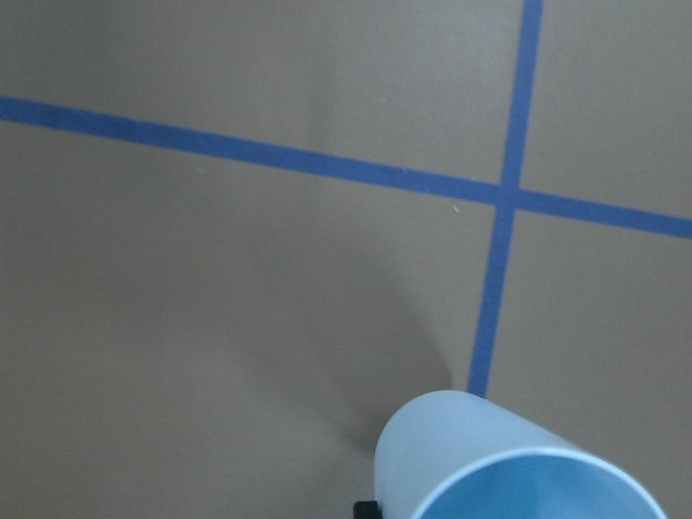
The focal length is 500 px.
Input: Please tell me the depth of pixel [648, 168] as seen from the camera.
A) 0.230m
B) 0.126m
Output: A
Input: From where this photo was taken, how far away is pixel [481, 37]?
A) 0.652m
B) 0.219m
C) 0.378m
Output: B
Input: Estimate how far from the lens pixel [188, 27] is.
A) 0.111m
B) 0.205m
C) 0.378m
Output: B
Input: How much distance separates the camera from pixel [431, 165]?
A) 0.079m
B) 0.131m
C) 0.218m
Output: C
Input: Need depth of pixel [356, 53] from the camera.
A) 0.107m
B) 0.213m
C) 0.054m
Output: B
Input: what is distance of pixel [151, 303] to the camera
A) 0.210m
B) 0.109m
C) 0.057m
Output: A
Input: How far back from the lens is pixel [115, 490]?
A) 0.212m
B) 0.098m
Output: A
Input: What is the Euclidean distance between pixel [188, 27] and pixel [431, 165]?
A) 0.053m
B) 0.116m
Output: B
